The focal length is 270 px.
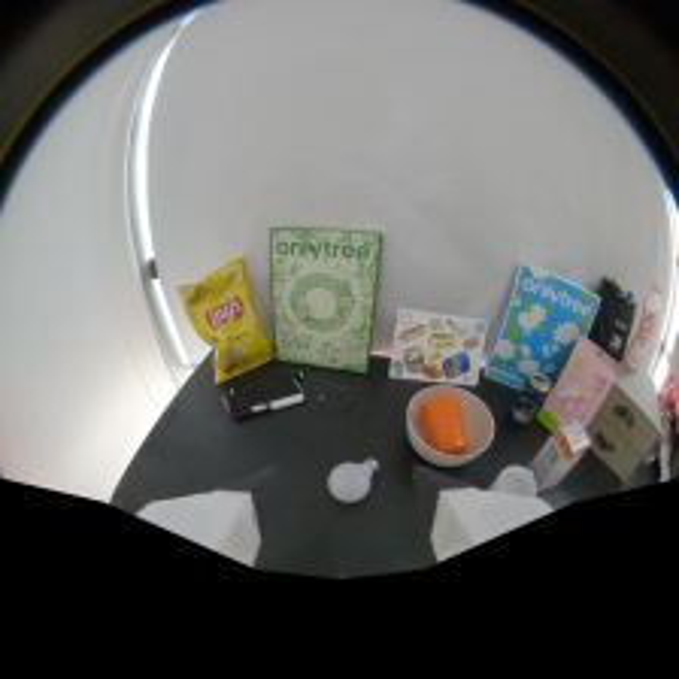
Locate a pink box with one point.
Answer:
(583, 380)

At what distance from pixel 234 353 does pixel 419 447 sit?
387 millimetres

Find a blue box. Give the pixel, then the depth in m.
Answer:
[541,325], 0.430 m

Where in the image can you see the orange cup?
(444, 422)

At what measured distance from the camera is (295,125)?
0.344 m

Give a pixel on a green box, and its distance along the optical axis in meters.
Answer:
[325,298], 0.503 meters

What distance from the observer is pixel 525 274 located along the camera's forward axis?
409mm

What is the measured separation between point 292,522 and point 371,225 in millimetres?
500

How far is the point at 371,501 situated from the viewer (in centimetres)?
33.5

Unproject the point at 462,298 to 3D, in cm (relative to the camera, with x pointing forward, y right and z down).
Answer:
(49.8, 25.1, -8.8)

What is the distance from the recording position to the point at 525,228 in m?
0.377

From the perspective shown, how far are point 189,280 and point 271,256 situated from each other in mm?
258

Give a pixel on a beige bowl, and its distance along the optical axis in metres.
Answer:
(471, 447), 0.377 metres

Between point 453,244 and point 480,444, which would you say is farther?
point 453,244

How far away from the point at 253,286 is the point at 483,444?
21.51 inches

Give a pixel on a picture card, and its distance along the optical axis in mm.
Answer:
[438, 347], 535 mm

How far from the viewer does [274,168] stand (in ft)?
1.309

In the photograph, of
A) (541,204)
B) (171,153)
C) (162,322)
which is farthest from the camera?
(162,322)

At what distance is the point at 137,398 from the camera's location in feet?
1.743

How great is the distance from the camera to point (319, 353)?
0.561m

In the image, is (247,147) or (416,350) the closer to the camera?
(247,147)

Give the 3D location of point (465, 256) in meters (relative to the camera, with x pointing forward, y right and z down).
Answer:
(0.444, 0.238, -0.162)

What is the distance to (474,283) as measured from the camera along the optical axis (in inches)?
18.62
